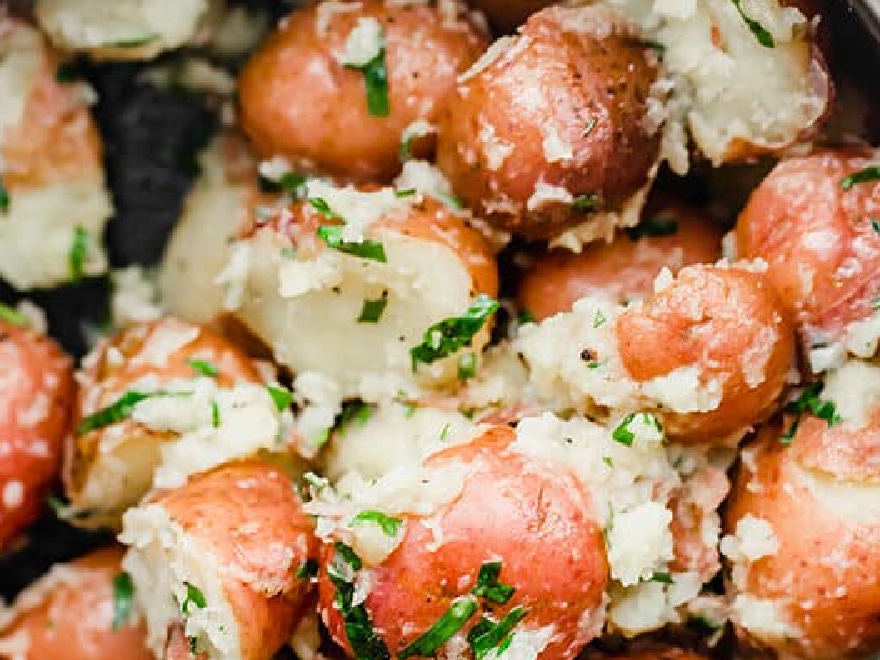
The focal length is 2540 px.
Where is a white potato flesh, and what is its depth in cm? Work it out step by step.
Pixel: (344, 294)
Edge pixels: (227, 270), (477, 344)
Apparent size = sqrt((477 - 227)^2 + (344 - 270)^2) = 261 px
Physical size ≈ 4.7 cm
Distance = focal length * physical size / apparent size = 2540 * 4.7 / 261 = 45.7 cm
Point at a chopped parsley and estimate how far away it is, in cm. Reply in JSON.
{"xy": [357, 614], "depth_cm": 42.8}
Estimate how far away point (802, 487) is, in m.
0.436
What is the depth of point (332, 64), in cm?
46.5
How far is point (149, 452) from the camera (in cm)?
46.7
